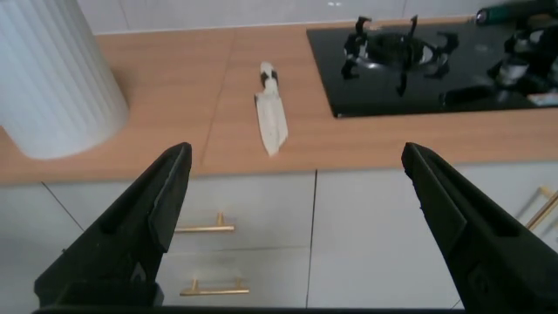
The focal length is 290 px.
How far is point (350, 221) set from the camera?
19.29 inches

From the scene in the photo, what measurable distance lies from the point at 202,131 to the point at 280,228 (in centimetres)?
21.4

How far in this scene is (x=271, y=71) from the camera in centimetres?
50.8

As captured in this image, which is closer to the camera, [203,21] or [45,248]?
[45,248]

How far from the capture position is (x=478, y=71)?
0.528 metres

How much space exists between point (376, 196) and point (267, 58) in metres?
0.361

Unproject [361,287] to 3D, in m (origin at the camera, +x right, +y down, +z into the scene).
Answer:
(0.211, 0.328, 0.716)

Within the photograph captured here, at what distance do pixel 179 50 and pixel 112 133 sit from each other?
0.317 meters

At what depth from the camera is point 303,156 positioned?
378 millimetres

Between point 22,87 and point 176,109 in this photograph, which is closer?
point 22,87

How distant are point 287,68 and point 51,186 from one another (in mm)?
427

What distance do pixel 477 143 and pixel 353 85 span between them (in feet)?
0.682

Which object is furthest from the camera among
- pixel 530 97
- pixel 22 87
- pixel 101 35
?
pixel 101 35

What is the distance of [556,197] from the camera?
0.450 metres

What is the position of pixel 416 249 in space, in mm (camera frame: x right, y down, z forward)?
(282, 186, 576)

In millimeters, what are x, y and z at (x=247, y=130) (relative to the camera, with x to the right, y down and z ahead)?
(-45, -40, 423)

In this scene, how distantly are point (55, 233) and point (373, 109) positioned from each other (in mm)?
560

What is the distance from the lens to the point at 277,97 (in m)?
0.461

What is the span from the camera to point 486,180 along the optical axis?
1.357 ft

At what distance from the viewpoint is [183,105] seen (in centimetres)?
48.2

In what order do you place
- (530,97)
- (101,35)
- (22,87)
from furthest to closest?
(101,35) → (530,97) → (22,87)

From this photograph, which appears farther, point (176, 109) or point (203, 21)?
point (203, 21)

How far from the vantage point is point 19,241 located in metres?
0.485
